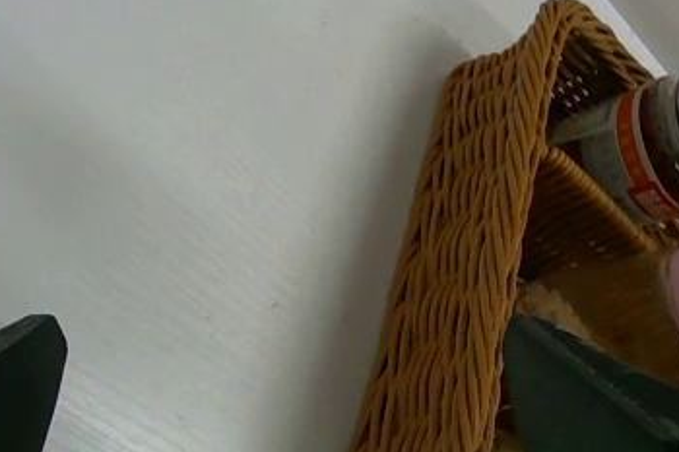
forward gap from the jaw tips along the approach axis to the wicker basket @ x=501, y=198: 0.10m
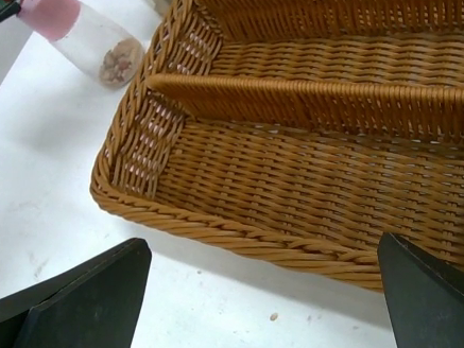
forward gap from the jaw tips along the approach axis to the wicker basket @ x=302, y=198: 0.10m
